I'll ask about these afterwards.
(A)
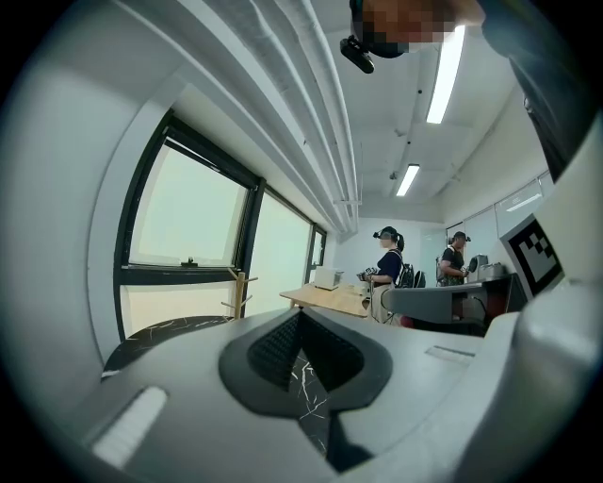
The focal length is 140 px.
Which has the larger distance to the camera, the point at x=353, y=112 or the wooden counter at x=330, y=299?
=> point at x=353, y=112
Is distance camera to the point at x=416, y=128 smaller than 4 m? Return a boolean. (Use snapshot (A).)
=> True
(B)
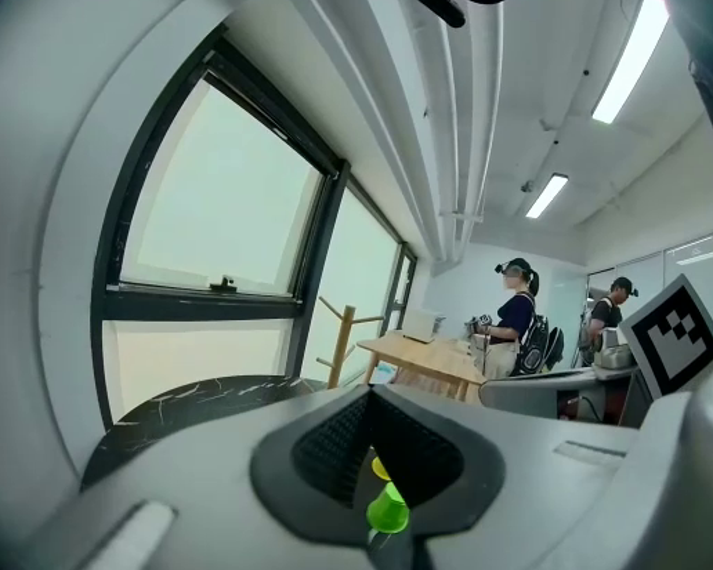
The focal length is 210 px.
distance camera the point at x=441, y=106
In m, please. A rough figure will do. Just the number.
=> 0.8
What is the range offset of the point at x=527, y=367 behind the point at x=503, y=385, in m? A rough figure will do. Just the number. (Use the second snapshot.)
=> 1.2
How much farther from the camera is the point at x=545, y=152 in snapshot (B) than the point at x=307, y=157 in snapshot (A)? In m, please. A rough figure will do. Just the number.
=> 0.6
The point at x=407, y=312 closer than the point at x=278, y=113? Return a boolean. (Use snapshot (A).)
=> True
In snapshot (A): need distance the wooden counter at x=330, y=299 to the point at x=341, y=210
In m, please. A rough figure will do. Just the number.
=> 1.7
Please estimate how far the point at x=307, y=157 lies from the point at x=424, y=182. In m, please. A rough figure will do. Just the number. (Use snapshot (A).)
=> 3.9
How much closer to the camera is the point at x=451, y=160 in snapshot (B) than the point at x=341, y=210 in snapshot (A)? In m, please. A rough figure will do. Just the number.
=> 1.4
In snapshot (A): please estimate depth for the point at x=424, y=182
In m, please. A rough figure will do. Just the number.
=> 3.1
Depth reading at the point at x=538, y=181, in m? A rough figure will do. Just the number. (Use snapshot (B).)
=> 2.4
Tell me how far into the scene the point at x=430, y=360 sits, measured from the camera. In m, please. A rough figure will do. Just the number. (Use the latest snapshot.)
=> 1.2
